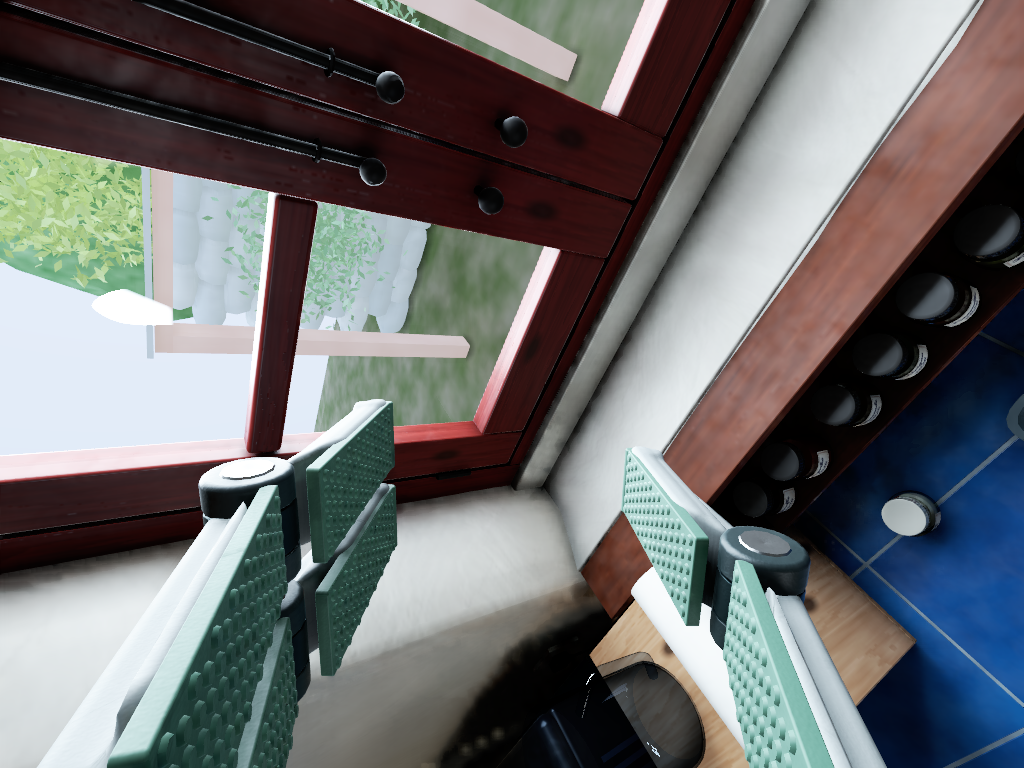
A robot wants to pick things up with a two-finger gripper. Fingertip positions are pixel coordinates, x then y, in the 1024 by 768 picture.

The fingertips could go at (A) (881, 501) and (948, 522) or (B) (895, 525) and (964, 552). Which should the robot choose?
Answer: A

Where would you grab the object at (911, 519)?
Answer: [[891, 489], [938, 537]]

